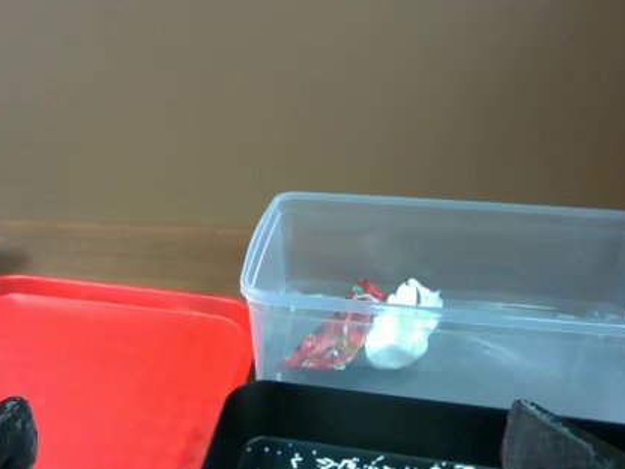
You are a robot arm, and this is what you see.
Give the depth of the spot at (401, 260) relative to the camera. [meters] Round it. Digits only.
0.46

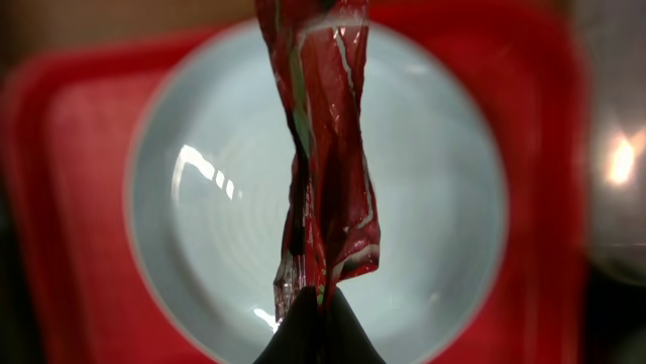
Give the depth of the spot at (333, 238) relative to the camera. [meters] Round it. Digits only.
0.09

